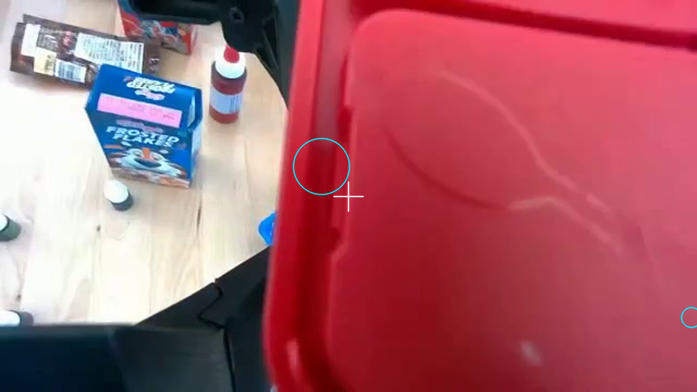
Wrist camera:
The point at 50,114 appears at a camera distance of 35.1cm.
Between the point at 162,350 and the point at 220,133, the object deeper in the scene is the point at 220,133.
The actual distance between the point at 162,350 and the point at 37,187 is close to 38.8cm.
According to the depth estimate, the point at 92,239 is 32.6cm from the camera.
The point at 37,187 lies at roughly 32.4cm from the camera.
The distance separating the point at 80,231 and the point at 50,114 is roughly 12.6cm.
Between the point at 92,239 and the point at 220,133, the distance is 16.7cm.
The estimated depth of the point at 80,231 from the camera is 32.5cm.
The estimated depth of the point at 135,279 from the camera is 32.8cm.
